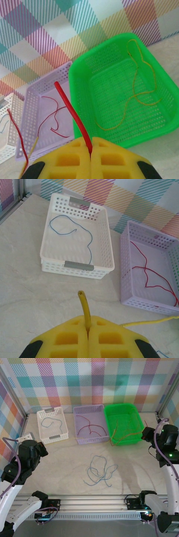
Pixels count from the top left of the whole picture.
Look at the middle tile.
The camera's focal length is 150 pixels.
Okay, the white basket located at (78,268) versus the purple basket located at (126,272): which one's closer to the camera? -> It looks like the white basket is nearer.
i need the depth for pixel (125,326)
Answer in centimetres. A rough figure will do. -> About 43 cm from the camera.
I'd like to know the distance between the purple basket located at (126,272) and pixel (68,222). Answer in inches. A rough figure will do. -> They're about 12 in apart.
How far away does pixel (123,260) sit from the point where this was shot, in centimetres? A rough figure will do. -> Estimated at 52 cm.
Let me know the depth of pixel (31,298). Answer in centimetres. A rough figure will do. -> It's roughly 38 cm from the lens.
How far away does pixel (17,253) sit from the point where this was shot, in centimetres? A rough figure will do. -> I'd estimate 44 cm.
